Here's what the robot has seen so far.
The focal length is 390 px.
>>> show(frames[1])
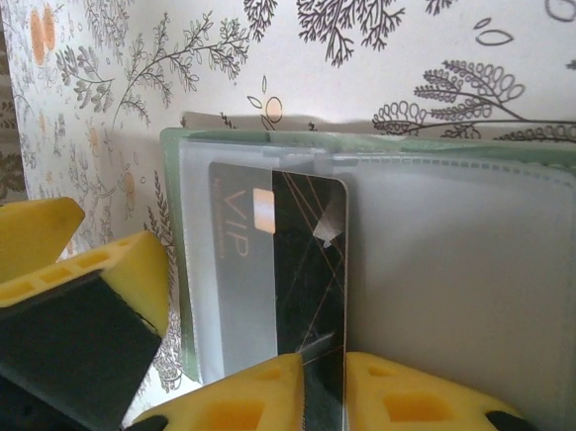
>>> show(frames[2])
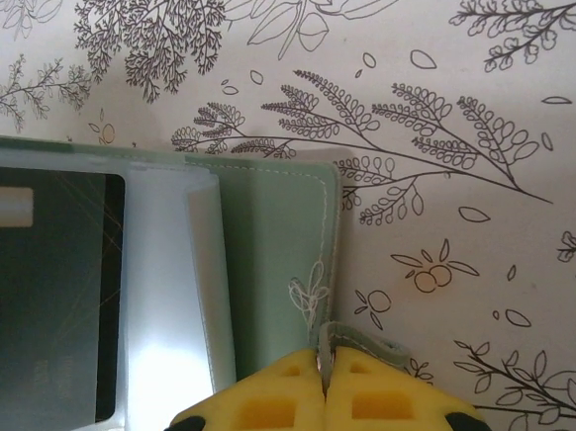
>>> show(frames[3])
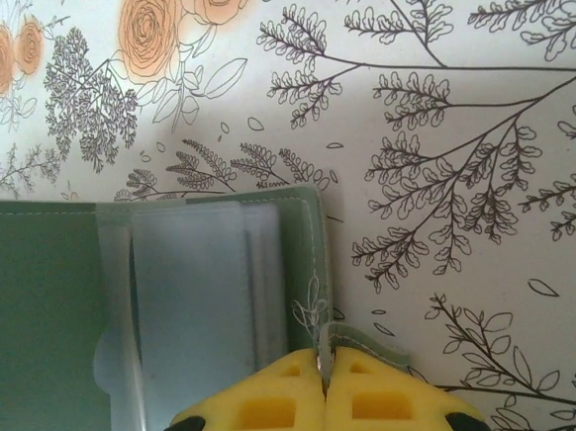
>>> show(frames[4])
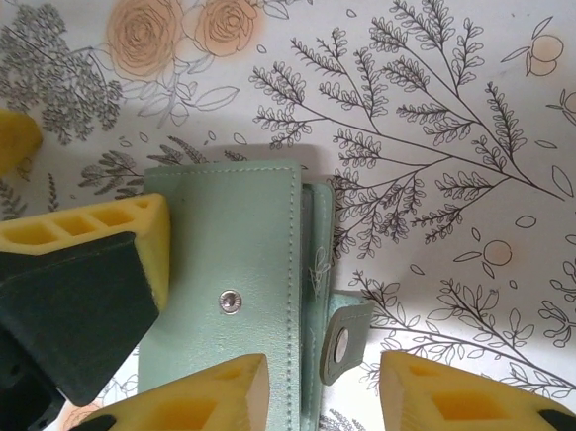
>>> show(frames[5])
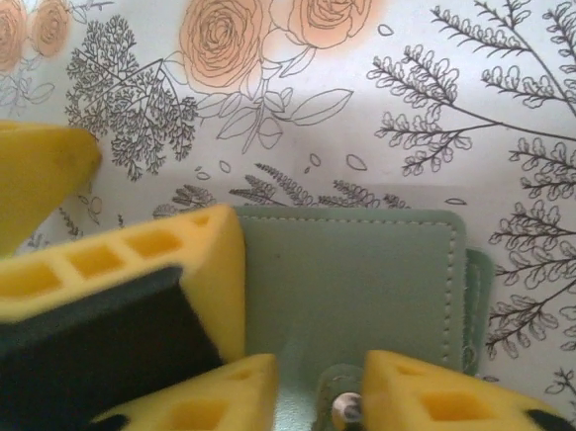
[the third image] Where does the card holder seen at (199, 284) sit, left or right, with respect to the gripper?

Left.

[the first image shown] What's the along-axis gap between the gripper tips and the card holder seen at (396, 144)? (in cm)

0.8 centimetres.

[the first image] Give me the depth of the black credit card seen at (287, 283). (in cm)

10.6 centimetres.

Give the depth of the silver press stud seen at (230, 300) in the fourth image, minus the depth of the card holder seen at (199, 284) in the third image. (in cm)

3.4 centimetres.

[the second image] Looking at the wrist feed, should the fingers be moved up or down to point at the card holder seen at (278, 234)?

Up.

